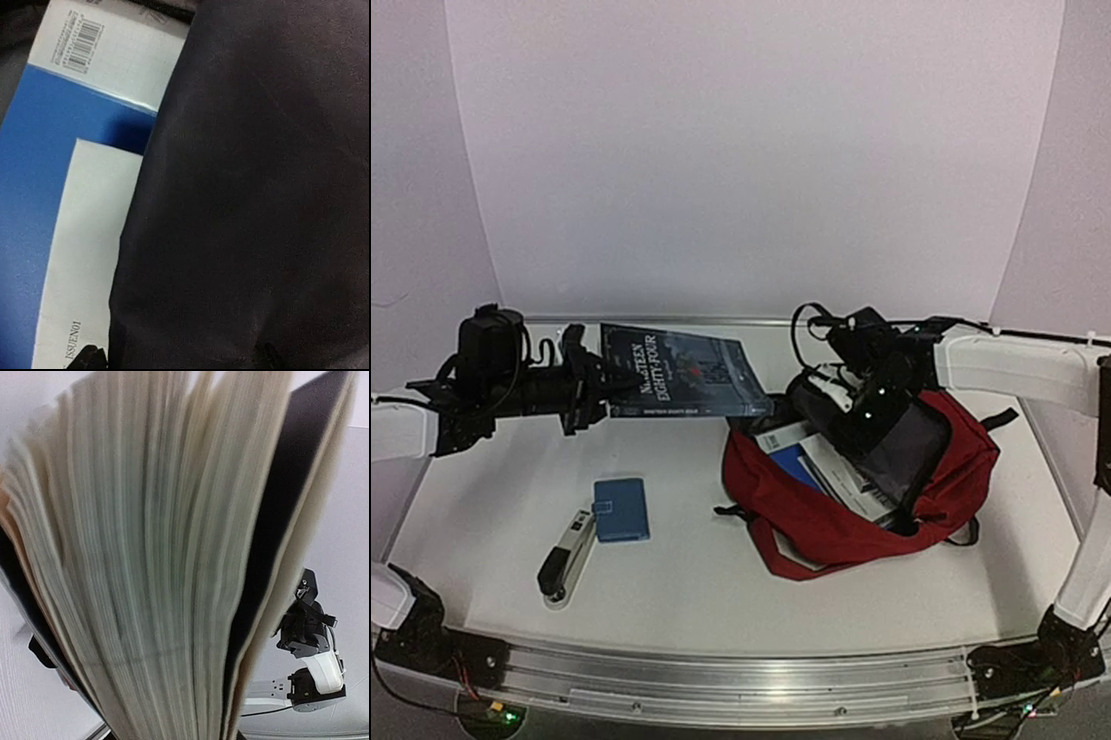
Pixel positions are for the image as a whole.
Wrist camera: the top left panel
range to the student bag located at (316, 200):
12 centimeters.
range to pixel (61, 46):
14 centimeters.
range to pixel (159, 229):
11 centimeters.
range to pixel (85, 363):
8 centimeters.
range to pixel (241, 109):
12 centimeters.
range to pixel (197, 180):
11 centimeters.
